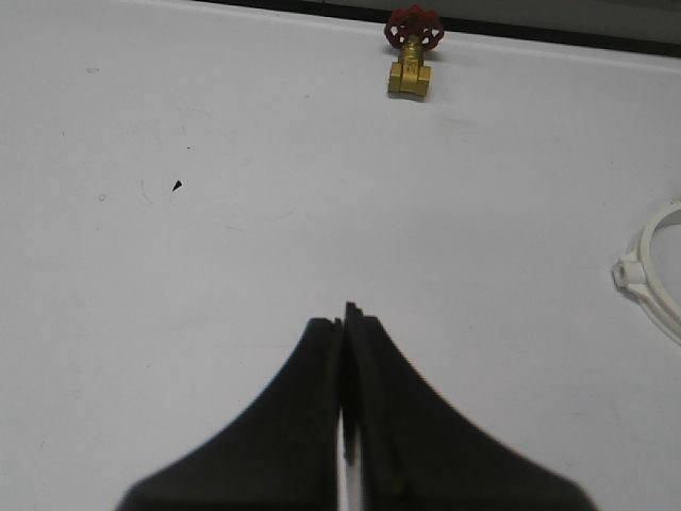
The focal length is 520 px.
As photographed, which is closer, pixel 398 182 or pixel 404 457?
pixel 404 457

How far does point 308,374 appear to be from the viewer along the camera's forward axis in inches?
3.72

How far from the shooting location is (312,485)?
0.060 meters

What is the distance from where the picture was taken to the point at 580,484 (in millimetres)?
277

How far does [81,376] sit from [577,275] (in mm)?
314

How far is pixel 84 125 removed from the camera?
40.3 centimetres

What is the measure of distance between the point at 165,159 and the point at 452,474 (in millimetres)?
366

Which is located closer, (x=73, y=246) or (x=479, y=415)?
(x=479, y=415)

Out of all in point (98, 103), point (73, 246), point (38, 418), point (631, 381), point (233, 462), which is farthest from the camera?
point (98, 103)

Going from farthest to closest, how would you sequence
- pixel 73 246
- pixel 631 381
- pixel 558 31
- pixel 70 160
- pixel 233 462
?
pixel 558 31 > pixel 70 160 > pixel 73 246 > pixel 631 381 > pixel 233 462

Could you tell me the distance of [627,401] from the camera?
305mm

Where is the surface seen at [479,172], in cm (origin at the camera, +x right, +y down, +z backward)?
(10.5, -4.5, -40.0)

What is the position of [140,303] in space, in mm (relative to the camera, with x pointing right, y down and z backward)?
(-123, 44, -322)

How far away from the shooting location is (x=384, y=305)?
13.07 inches

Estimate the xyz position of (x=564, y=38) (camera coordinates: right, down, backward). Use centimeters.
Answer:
(21.2, -18.4, -50.1)

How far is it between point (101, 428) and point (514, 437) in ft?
0.733

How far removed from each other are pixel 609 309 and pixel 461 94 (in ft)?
0.697

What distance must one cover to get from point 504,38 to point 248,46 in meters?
0.239

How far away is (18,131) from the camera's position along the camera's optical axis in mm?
395

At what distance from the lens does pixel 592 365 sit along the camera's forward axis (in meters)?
0.316

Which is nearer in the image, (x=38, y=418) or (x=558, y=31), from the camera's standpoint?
(x=38, y=418)

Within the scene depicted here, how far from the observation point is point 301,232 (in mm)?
360

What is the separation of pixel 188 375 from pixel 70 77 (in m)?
0.282
